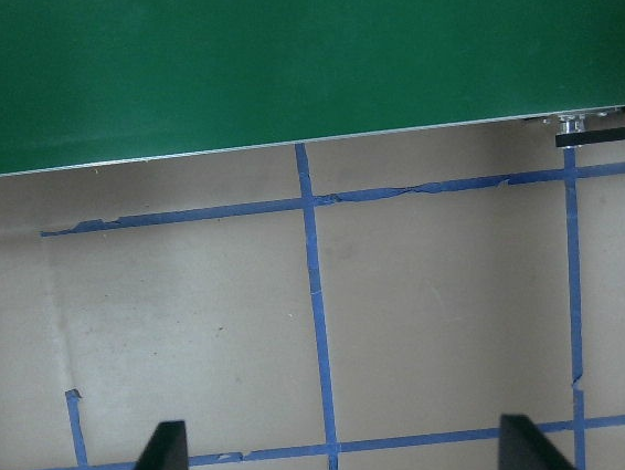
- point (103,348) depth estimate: 487 millimeters.
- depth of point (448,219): 475 millimeters.
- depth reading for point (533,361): 489 millimeters.
